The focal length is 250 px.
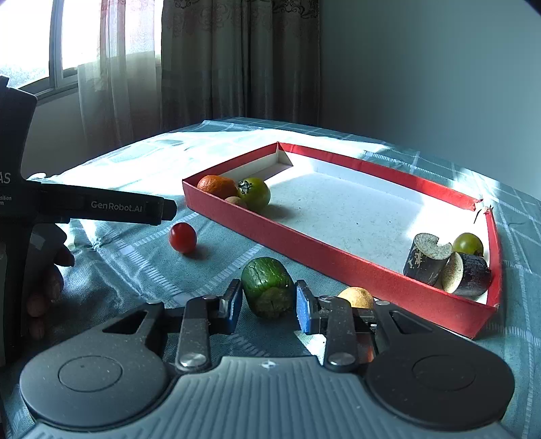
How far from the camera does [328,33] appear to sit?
1027 millimetres

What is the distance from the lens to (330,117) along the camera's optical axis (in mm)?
1254

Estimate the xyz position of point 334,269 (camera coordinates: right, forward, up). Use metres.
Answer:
(0.049, 0.180, -0.032)

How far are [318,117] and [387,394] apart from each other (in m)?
1.446

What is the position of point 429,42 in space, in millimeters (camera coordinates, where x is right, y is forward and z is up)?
(675, 685, 765)

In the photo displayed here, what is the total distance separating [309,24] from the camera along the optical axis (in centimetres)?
102.2

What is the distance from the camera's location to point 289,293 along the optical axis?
13.4 centimetres

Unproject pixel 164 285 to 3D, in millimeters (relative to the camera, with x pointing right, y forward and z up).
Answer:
(-78, 178, -46)

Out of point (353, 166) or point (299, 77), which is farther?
point (299, 77)

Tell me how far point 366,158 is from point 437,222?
0.726 ft

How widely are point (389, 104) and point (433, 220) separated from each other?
38.41 inches

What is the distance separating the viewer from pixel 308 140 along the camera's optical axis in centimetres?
51.4

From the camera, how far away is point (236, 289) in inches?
4.68

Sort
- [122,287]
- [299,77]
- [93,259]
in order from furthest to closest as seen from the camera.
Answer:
[299,77]
[93,259]
[122,287]

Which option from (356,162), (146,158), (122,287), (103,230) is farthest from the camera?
(146,158)

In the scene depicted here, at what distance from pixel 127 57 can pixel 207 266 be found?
949 mm

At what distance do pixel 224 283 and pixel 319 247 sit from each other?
0.076 m

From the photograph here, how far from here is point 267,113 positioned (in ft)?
3.526

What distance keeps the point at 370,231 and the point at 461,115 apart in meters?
0.947

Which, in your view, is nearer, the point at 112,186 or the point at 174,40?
the point at 112,186

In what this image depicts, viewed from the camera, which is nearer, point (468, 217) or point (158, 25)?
point (468, 217)

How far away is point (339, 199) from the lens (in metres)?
0.294

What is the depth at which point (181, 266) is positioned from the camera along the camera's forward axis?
203 millimetres
